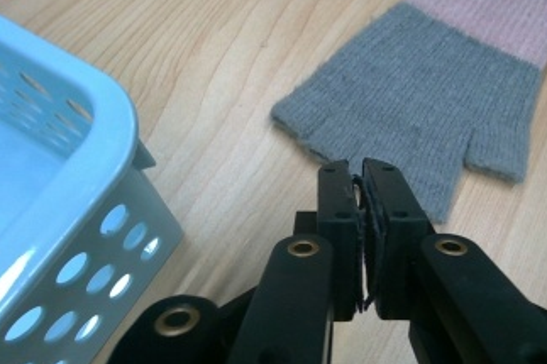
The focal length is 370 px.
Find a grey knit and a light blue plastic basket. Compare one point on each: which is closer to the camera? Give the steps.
Grey knit: pixel (415, 100), depth ≈ 17.9 cm
Light blue plastic basket: pixel (77, 229), depth ≈ 6.7 cm
Depths: 6.7 < 17.9
Closer: light blue plastic basket
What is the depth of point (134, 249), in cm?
11.5
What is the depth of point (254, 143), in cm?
17.0
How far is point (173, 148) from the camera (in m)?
0.17
